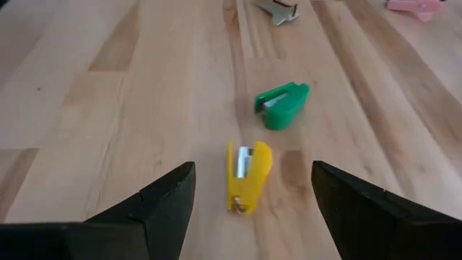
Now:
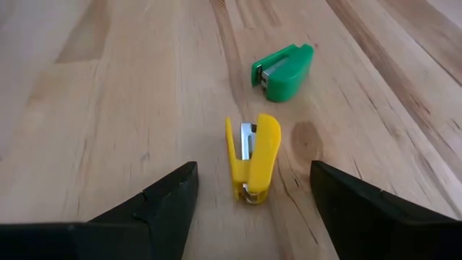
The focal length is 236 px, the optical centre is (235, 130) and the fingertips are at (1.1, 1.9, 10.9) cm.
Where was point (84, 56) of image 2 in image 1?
[113, 67]
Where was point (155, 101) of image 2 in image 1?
[170, 116]
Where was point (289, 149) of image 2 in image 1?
[277, 173]
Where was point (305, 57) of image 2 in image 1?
[302, 94]
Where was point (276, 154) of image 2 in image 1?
[266, 175]
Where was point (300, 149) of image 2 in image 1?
[287, 174]
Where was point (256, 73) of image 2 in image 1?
[259, 103]
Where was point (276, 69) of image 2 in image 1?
[276, 102]
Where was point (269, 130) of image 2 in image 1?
[263, 155]
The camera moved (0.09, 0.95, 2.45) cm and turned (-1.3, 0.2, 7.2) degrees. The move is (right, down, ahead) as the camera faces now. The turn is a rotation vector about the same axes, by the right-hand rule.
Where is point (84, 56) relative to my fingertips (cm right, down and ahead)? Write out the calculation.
Same point in image 1: (113, 67)
Lens distortion: small
Without the rotation = (113, 67) rotated by (1.3, -0.2, -7.2) degrees = (104, 77)
Disparity in y = 77 − 56 = 21 px
Pixels from centre = 77 − 130 = -53 px
Depth = (focal length × move down − pixels from centre × move ahead) / disparity = (236 × 0.95 − (-53) × 2.45) / 21 = (224.2 − (-129.85)) / 21 = 354.05 / 21 = 16.9 cm
Right of the camera ≈ -11.0 cm
Down from the camera ≈ -5.3 cm
From the fingertips = (right, down, depth) − fingertips = (-11.0, -5.3, 16.9) − (1.1, 1.9, 10.9) = (-12.1, -7.2, 6.0) cm
Would the fingertips close on that exact spot? no
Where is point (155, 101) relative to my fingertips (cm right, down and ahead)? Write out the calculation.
Same point in image 1: (170, 116)
Lens distortion: small
Without the rotation = (170, 116) rotated by (1.3, -0.2, -7.2) degrees = (167, 119)
Disparity in y = 119 − 101 = 18 px
Pixels from centre = 119 − 130 = -11 px
Depth = (focal length × move down − pixels from centre × move ahead) / disparity = (236 × 0.95 − (-11) × 2.45) / 18 = (224.2 − (-26.95)) / 18 = 251.15 / 18 = 14.0 cm
Right of the camera = (x − centre x) × depth / focal length = (155 − 235) × 14.0 / 236 = -4.7 cm
Down from the camera = (y − centre y) × depth / focal length = (101 − 130) × 14.0 / 236 = -1.7 cm
From the fingertips = (right, down, depth) − fingertips = (-4.7, -1.7, 14.0) − (1.1, 1.9, 10.9) = (-5.8, -3.6, 3.1) cm
Would the fingertips close on that exact spot? no
